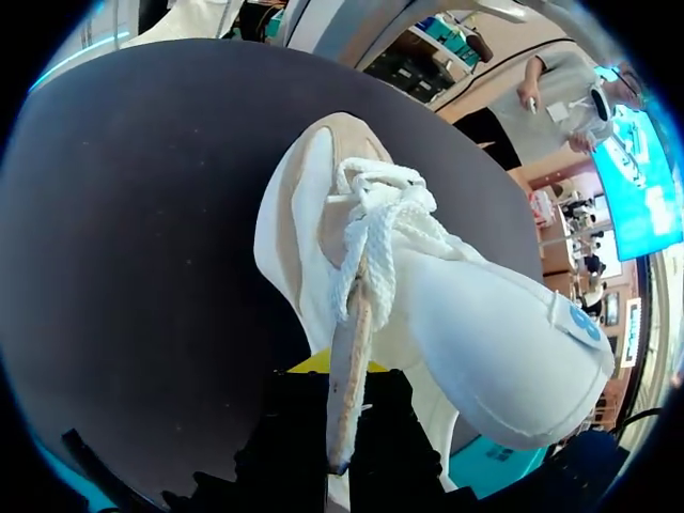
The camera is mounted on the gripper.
Question: Depth-wise, how much farther is the point at (292, 137) than the point at (219, 276)? I need it in inches. Return JSON.
Answer: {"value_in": 1.9}

Question: what is the distance from camera to the point at (470, 157) minus the distance to the point at (317, 113)
I need it in inches. Return JSON.
Answer: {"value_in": 6.4}

Question: Quick one: depth of the point at (442, 114)? I need it in inches. Return JSON.
Answer: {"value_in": 75.8}

Question: Next, the distance between the point at (167, 332) and the point at (292, 137). I need it in inches. Return JSON.
Answer: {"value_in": 8.6}

Question: Depth to the point at (167, 332), please. I need it in inches. Return JSON.
Answer: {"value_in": 5.1}

Question: Say the depth of the point at (297, 335). I need it in inches. Return JSON.
Answer: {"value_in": 7.0}

